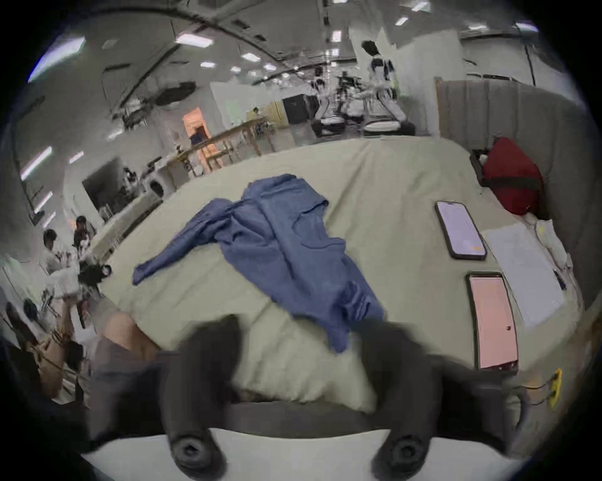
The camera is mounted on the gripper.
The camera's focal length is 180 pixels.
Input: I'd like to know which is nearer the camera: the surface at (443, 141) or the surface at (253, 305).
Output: surface at (253, 305)
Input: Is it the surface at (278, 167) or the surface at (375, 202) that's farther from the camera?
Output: surface at (278, 167)
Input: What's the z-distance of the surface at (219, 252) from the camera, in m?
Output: 0.396
